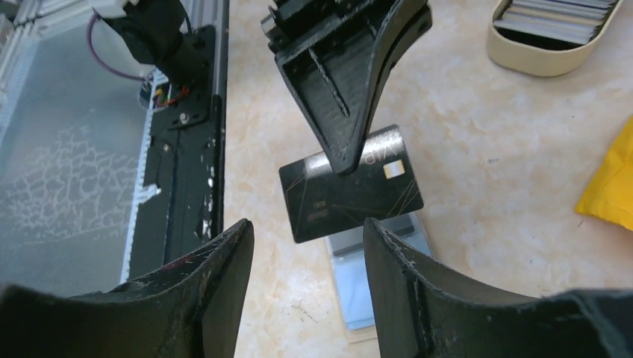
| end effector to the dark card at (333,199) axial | 4.0 centimeters |
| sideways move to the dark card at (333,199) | Right by 1.4 centimeters |
